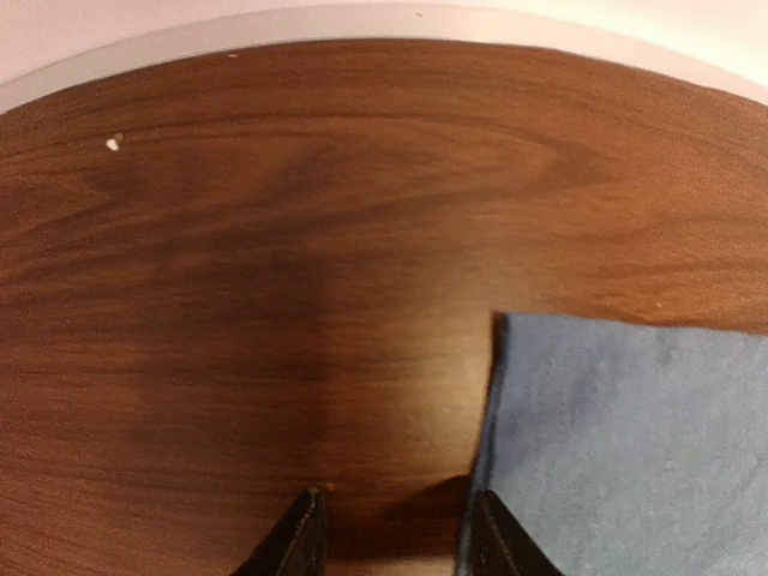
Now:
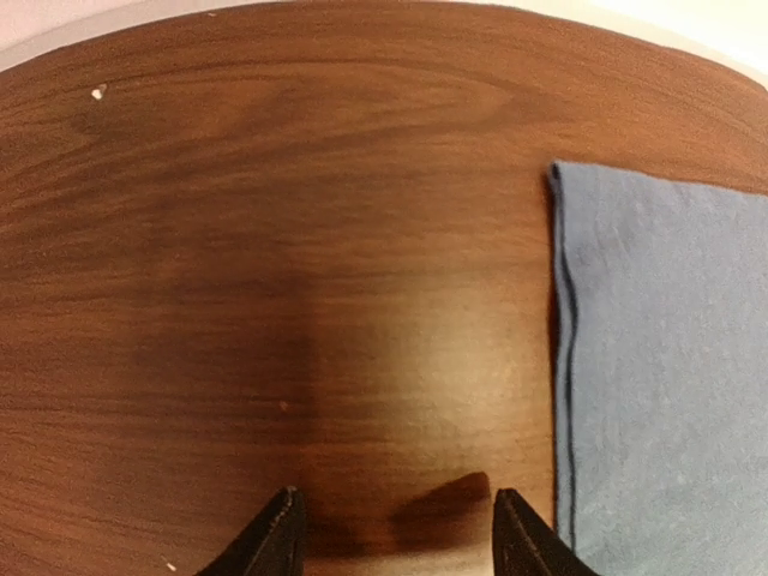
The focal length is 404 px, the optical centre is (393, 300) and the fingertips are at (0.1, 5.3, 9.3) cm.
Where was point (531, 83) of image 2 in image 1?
[574, 139]
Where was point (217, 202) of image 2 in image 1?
[246, 276]
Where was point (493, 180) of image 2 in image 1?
[539, 253]
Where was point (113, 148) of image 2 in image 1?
[135, 208]
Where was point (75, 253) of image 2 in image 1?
[101, 323]
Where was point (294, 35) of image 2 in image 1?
[325, 83]
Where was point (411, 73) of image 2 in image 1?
[452, 131]
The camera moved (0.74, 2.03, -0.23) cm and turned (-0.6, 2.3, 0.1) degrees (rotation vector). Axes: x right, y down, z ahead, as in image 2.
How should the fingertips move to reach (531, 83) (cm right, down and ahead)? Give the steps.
Match in image 1: (574, 139)
Lens distortion: too large to triangulate
Depth by eye ≈ 11.8 cm
Right of the camera ≈ 4.6 cm
Down from the camera ≈ -7.3 cm
From the fingertips = (right, down, depth) - fingertips = (4.6, -7.3, 11.8) - (0.1, 5.3, 9.3) = (4.5, -12.6, 2.5) cm
Between the fingers? no
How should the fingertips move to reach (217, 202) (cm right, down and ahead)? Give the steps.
Match in image 1: (246, 276)
Lens distortion: too large to triangulate
Depth by eye ≈ 10.4 cm
Right of the camera ≈ -4.9 cm
Down from the camera ≈ -2.8 cm
From the fingertips = (right, down, depth) - fingertips = (-4.9, -2.8, 10.4) - (0.1, 5.3, 9.3) = (-5.0, -8.1, 1.1) cm
Between the fingers? no
